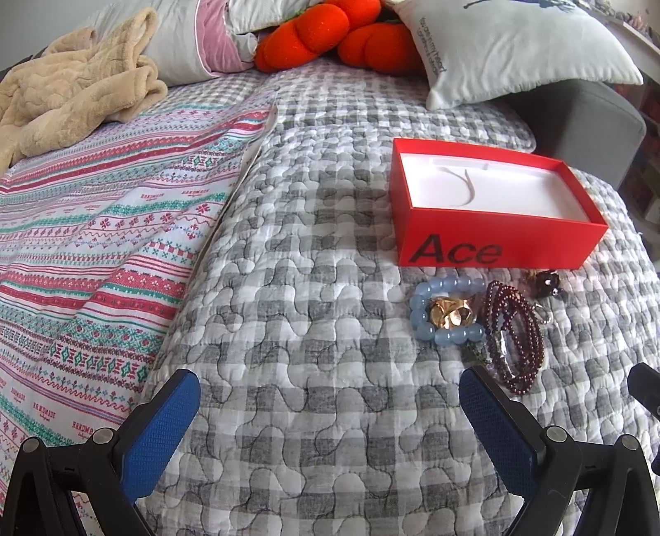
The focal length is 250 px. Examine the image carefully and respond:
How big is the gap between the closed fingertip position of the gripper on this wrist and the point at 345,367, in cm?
4.9

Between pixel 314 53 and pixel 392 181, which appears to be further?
pixel 314 53

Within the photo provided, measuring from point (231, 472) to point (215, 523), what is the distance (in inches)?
1.37

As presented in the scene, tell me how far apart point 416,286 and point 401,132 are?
23.4 cm

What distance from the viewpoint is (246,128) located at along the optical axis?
16.38 inches

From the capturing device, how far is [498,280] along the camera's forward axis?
211 millimetres

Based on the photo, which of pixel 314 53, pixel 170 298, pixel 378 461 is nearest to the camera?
pixel 378 461

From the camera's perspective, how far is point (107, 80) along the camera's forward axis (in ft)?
1.489

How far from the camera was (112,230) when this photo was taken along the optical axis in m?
0.335

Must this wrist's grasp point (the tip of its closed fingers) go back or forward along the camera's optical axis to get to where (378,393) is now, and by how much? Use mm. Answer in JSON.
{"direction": "forward", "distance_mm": 34}

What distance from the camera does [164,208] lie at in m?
0.339

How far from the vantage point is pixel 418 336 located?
0.612ft

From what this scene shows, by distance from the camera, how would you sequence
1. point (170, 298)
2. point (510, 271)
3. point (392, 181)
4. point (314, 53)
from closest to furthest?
point (510, 271), point (392, 181), point (170, 298), point (314, 53)

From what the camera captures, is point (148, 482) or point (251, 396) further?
point (251, 396)

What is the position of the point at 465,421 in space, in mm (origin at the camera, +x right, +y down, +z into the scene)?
(79, 84, 151)

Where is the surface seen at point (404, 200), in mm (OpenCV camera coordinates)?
(50, -52, 198)

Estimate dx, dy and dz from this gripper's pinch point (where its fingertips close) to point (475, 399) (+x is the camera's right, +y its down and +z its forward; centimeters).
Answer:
(5.1, 0.8, -3.9)

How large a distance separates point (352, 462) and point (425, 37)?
0.590m

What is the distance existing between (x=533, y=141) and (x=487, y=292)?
37.6cm

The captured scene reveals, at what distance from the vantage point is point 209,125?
47.6 cm

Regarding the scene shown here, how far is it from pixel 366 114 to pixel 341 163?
17.4cm

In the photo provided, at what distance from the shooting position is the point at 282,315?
20.1cm

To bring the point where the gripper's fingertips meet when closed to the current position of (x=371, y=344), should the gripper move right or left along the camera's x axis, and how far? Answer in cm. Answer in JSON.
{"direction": "right", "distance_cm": 2.5}

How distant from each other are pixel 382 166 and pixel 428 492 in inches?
11.31

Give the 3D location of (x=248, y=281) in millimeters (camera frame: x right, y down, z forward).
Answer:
(-61, 3, 220)

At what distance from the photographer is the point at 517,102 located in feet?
1.404
